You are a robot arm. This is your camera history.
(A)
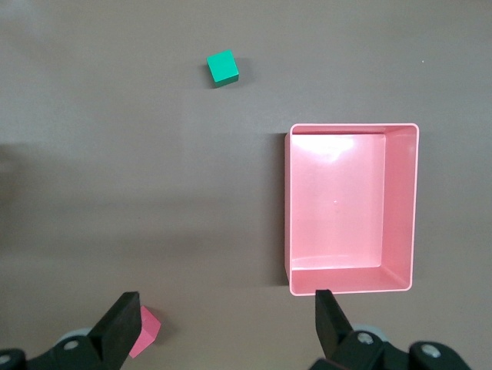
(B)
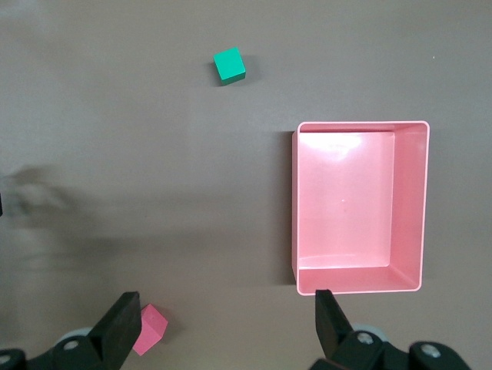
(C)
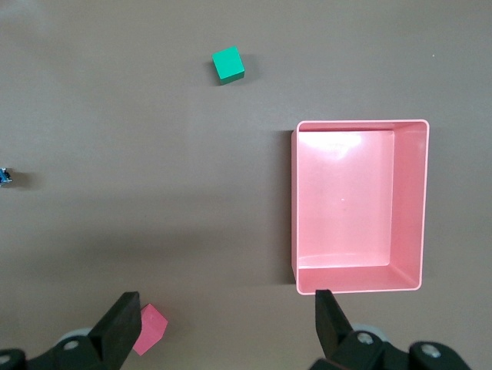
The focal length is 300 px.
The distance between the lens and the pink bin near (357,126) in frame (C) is 583 millimeters.
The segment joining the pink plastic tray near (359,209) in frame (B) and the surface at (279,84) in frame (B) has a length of 317 millimeters.
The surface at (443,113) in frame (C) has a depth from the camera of 626 millimeters.
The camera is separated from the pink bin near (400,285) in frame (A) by 582 millimeters.
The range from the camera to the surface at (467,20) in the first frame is 623 millimeters.
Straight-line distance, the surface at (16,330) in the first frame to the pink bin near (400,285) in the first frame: 814 millimeters.
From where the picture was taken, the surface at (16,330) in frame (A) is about 640 millimeters away.
